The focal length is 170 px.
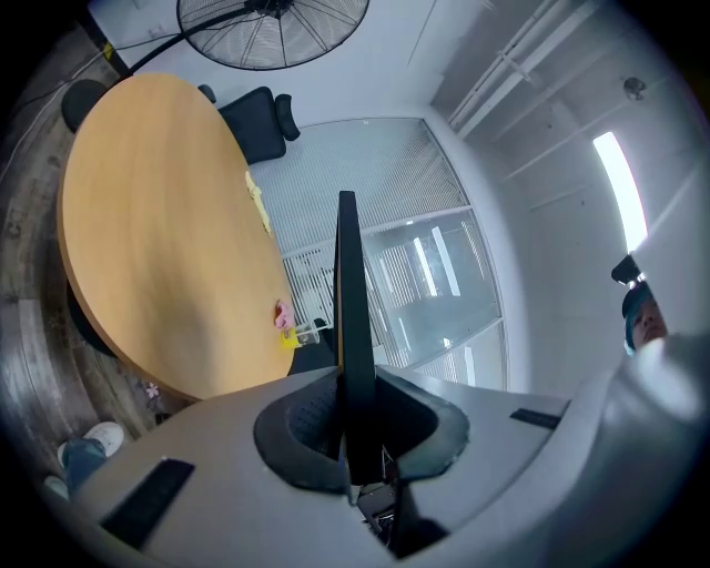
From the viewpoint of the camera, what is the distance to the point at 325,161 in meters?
1.12

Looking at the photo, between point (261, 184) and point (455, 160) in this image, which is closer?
point (261, 184)

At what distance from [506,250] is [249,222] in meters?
2.11

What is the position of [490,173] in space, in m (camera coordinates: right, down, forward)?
(1.528, -1.244, 1.379)

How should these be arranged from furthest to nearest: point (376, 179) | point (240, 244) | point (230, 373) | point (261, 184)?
1. point (376, 179)
2. point (261, 184)
3. point (240, 244)
4. point (230, 373)

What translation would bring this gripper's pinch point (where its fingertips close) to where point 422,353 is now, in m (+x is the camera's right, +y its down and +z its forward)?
(0.515, 0.496, 1.100)

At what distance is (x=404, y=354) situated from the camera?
118.9cm

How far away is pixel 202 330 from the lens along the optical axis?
21.3 centimetres

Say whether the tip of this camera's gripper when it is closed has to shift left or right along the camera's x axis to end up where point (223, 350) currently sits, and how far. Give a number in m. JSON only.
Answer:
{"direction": "left", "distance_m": 0.250}

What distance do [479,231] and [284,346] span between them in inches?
68.52

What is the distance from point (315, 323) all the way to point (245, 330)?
434mm

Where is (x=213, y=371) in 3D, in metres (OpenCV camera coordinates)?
(-0.227, 0.140, 0.202)

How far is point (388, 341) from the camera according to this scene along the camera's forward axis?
117.4 centimetres

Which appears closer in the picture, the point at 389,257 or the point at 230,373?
the point at 230,373

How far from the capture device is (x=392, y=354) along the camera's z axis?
46.24 inches

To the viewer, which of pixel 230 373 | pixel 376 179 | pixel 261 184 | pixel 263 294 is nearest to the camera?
pixel 230 373

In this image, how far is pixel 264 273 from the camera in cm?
60.6

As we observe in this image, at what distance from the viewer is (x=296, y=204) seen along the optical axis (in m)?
1.08

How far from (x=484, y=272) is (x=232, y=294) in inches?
70.04

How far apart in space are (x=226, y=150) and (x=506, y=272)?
2221 mm

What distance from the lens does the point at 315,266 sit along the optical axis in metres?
1.11

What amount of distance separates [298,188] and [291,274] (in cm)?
63.3

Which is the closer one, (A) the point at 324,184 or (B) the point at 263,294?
(B) the point at 263,294

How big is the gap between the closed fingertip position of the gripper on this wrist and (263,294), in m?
0.54

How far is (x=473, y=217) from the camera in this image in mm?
1311

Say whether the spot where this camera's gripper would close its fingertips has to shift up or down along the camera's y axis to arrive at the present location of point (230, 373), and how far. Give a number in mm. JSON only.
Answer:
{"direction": "down", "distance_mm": 110}

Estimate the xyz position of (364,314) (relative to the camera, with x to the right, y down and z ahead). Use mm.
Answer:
(5, 17, 92)
